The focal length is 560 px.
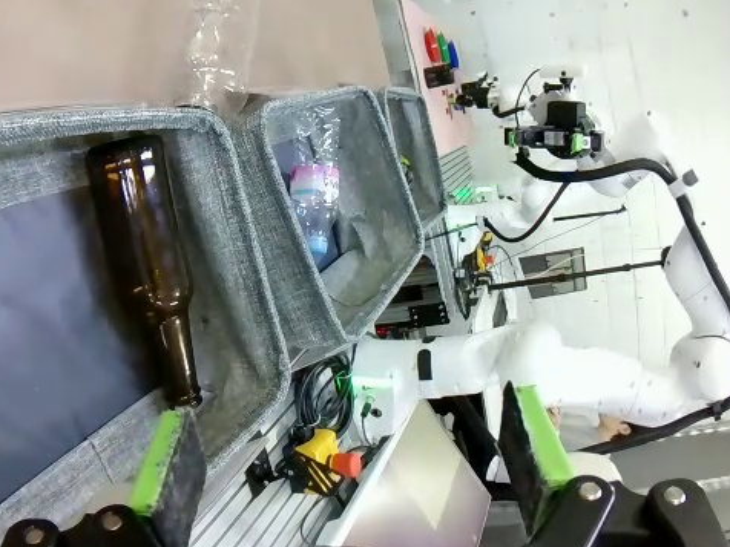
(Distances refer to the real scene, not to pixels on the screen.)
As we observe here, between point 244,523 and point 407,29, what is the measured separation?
1.723 m

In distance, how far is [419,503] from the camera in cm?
107.5

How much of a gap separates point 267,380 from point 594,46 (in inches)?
121.56

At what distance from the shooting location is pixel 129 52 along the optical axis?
1.294 feet

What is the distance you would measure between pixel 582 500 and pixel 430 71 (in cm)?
211.3

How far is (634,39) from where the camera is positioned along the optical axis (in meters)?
2.701

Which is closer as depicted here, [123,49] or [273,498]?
[123,49]

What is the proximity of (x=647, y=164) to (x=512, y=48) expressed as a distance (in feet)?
8.139

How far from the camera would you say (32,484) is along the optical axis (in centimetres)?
26.8

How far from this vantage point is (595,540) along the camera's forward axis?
0.085 metres

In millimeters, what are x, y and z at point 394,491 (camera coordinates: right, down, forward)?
(59, 402, 974)

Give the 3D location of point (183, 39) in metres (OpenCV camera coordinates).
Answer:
(-0.166, -0.217, 0.463)

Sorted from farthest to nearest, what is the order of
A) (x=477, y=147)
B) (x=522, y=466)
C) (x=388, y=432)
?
(x=477, y=147) > (x=388, y=432) > (x=522, y=466)

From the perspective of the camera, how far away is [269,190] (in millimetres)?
431

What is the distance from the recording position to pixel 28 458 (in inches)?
10.66

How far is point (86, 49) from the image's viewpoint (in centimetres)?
35.0

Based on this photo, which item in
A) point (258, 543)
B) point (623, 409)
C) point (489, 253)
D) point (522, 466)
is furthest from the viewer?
point (489, 253)

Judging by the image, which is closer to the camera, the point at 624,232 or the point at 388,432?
the point at 388,432

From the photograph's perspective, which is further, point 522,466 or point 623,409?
point 623,409

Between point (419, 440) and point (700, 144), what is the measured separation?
2691mm

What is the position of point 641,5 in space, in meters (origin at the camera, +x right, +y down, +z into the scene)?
(1.584, -1.493, 2.613)

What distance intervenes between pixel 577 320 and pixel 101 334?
3.334 m

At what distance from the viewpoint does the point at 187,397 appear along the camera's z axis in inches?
14.84
